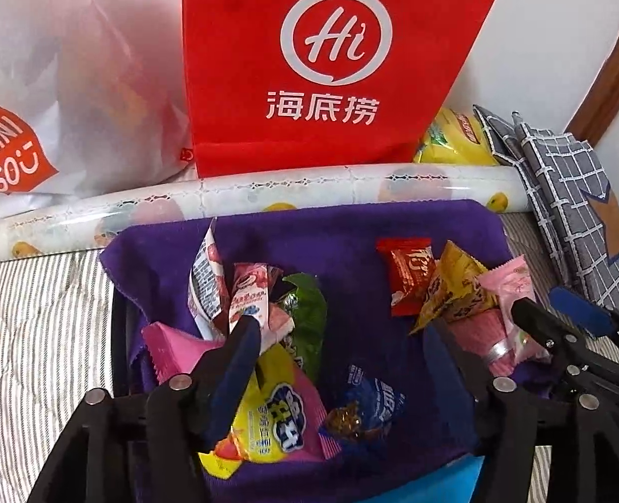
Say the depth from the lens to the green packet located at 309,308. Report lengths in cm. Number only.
18.0
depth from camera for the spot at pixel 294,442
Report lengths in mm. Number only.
138
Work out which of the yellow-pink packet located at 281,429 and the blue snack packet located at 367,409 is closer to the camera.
yellow-pink packet
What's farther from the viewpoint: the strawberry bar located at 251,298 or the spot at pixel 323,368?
spot at pixel 323,368
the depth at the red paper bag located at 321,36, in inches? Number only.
7.2
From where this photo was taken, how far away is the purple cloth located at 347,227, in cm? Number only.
25.9
